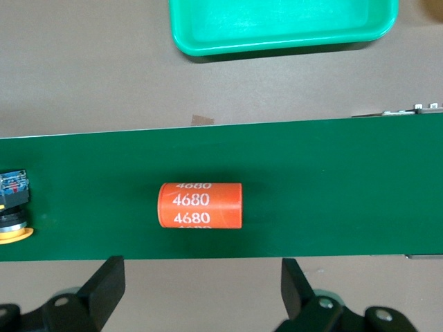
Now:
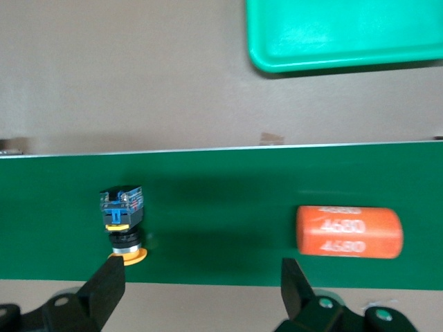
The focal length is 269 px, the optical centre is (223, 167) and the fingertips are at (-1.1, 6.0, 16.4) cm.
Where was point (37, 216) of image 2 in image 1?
out of view
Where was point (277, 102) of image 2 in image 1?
[204, 86]
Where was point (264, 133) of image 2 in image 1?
[195, 115]
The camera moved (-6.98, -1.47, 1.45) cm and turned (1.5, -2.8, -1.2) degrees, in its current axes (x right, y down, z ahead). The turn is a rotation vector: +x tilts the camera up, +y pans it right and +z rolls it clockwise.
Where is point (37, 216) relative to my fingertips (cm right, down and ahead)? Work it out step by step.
In image 1: out of view, so can't triangulate
Estimated depth: about 30.5 cm
Right of the camera: about -21.3 cm
Down from the camera: about 5.6 cm
From the fingertips = (right, down, depth) - fingertips = (-21.3, 5.6, 30.5) - (-1.1, 6.0, 16.4) = (-20.2, -0.4, 14.1) cm
Would the fingertips close on that exact spot? no
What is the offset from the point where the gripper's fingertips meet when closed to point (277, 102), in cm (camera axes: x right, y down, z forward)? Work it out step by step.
In image 1: (204, 86)
Lens distortion: small
With the camera's turn undone = (204, 86) rotated by (-1.5, 2.8, 1.2) degrees = (219, 94)
Shift in x = 219 - 277 = -58 px
Pixels from centre = 219 - 223 = -4 px
Depth = (focal length * move right - pixels from centre * move ahead) / shift = (269 * (-6.98) - (-4) * 1.45) / (-58) = (-1877.62 - (-5.8)) / (-58) = -1871.82 / (-58) = 32.3 cm
Right of the camera = (x - centre x) * depth / focal length = (277 - 223) * 32.3 / 269 = 6.5 cm
Down from the camera = (y - centre y) * depth / focal length = (102 - 167) * 32.3 / 269 = -7.8 cm
From the fingertips = (right, down, depth) - fingertips = (6.5, -7.8, 32.3) - (-1.1, 6.0, 16.4) = (7.6, -13.8, 15.9) cm
Would the fingertips close on that exact spot? no
